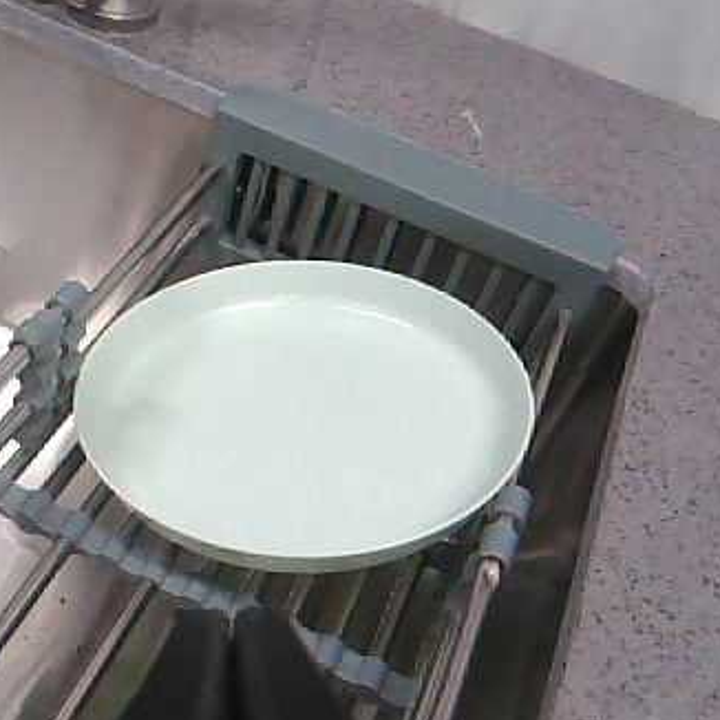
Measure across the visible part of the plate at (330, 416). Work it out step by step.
Real size ≈ 17.6 cm
Endpoints: (76, 416), (533, 416)
Apparent size = 533 − 76 = 457 px
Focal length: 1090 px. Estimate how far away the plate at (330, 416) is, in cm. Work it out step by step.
Distance from the camera = focal length × real size ÷ apparent size = 1090 × 17.6 ÷ 457 = 42.0 cm
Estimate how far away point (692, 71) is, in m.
0.592
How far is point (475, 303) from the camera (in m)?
0.512
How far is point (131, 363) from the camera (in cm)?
46.7
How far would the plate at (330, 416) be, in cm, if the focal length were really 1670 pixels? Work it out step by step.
Distance from the camera = focal length × real size ÷ apparent size = 1670 × 17.6 ÷ 457 = 64.3 cm
